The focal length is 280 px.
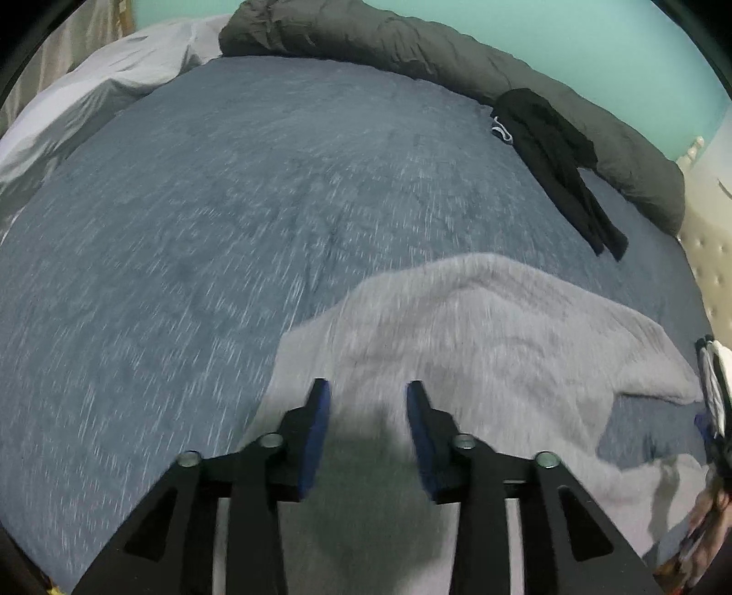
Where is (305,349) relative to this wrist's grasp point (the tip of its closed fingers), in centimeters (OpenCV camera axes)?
(-3.6, -1.2, 3.6)

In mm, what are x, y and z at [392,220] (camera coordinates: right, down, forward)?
(27, -94, 280)

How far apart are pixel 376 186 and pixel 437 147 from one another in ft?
0.59

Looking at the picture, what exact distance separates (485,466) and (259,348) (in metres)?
0.17

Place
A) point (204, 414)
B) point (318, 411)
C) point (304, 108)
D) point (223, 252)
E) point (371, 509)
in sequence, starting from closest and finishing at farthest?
point (318, 411) → point (371, 509) → point (204, 414) → point (223, 252) → point (304, 108)

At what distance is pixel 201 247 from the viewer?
0.702 feet

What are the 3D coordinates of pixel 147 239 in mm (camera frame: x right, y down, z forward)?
(-210, -70, 204)

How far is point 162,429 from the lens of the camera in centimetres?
14.2

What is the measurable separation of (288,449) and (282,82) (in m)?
0.64

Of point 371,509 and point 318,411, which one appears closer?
point 318,411

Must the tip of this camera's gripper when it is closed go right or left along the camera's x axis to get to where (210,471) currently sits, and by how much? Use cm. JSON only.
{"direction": "left", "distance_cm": 4.5}

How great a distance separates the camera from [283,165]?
0.29 metres

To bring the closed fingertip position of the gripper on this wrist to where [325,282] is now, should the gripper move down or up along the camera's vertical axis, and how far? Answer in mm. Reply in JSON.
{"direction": "up", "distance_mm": 59}

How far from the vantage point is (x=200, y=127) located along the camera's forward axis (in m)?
0.31

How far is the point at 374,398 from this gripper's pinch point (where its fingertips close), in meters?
0.03

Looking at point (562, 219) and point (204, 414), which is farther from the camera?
point (562, 219)

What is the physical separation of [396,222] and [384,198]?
3.8cm

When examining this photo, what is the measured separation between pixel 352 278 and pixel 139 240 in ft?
0.70

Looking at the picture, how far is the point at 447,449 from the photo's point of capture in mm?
75

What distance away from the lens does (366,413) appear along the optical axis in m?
0.15

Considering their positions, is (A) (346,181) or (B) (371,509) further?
(A) (346,181)

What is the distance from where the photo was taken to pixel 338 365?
0.524ft

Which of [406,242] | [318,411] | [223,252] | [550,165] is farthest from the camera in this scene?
[550,165]

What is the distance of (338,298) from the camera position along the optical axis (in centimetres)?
22.3

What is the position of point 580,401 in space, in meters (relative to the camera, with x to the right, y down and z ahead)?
(0.192, 0.081, 0.190)

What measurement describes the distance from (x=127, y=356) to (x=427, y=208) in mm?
330

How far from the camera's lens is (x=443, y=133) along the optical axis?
425 millimetres
